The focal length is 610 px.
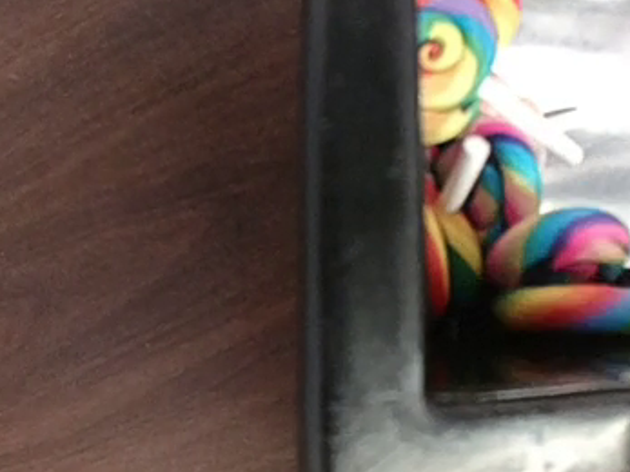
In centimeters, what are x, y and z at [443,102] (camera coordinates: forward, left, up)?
(9.0, -1.9, 2.0)

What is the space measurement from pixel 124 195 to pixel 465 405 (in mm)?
161

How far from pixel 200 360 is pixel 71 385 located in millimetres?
49

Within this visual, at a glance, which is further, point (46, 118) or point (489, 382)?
point (46, 118)

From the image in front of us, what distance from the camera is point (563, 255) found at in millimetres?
81

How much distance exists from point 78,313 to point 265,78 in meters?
0.097

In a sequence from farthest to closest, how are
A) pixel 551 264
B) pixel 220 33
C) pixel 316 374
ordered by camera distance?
pixel 220 33 > pixel 551 264 > pixel 316 374

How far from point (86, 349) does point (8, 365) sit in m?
0.034

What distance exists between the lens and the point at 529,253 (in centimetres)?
8.4

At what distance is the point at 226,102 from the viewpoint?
7.18 inches

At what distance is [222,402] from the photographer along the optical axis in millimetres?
188

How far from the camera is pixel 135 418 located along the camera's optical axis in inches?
7.55

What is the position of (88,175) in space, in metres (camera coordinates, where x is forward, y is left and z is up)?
(0.188, 0.074, 0.019)

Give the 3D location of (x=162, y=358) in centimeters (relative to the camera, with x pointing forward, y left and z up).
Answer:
(18.9, 4.9, -3.9)

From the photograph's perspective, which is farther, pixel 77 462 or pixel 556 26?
pixel 77 462

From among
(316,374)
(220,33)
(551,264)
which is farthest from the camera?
(220,33)

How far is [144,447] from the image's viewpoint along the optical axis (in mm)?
192

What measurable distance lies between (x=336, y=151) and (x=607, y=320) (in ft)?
0.174

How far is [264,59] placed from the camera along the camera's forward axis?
0.180 m

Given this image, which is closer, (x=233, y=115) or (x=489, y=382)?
(x=489, y=382)

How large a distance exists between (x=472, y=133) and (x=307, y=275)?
5.9 cm

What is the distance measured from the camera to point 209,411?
0.189m

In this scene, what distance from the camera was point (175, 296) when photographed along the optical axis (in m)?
0.188
